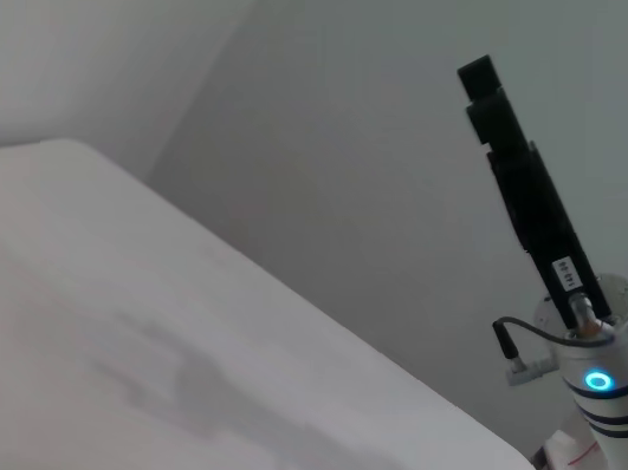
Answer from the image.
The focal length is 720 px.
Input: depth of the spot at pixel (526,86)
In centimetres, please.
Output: 84.3 centimetres
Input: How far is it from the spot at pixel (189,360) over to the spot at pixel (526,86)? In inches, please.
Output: 21.1 inches
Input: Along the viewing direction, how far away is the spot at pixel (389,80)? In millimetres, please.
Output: 872 millimetres
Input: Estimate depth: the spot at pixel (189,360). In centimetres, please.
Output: 51.4 centimetres
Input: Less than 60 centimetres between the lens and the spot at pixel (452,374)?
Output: no
